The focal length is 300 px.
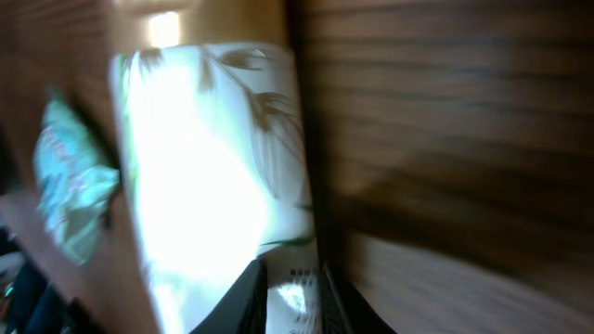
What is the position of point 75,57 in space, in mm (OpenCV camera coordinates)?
(-144, -71, 196)

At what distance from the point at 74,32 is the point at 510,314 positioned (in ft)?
0.84

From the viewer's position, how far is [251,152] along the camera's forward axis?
0.09 m

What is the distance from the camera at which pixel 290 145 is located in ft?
0.30

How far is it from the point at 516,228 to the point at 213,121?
0.287 ft

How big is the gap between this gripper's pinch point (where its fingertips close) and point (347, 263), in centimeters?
2.8

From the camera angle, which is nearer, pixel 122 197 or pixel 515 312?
pixel 515 312

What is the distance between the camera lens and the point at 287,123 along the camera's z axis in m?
0.09

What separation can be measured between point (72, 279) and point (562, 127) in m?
0.55

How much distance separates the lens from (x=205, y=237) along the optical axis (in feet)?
0.33

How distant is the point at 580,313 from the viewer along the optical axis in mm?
75

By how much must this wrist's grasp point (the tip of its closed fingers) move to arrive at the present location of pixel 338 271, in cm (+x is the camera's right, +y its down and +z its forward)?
(1.8, 0.7, 2.4)

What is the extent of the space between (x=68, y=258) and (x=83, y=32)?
13.88 inches

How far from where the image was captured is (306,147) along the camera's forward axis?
0.356ft

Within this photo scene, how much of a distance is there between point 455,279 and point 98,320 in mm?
483

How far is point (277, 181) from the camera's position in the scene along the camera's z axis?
3.54 inches

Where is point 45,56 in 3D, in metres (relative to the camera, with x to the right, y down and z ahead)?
(-0.189, -0.083, 0.226)

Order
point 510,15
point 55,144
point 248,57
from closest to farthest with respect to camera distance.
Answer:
1. point 510,15
2. point 248,57
3. point 55,144

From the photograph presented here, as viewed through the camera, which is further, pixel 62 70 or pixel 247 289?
pixel 62 70

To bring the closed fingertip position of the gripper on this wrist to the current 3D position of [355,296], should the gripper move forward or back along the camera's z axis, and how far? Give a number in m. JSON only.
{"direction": "back", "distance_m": 0.026}

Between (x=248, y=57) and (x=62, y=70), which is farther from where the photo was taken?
(x=62, y=70)

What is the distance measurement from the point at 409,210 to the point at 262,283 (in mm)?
49

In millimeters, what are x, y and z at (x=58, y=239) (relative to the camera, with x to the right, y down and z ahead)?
(-178, 56, 224)

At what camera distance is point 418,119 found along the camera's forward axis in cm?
8.3

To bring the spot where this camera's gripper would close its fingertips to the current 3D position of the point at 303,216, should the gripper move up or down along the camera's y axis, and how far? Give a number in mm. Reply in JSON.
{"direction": "up", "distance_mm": 19}

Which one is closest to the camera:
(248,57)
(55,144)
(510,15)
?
(510,15)

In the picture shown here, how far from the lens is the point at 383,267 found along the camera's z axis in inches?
4.13
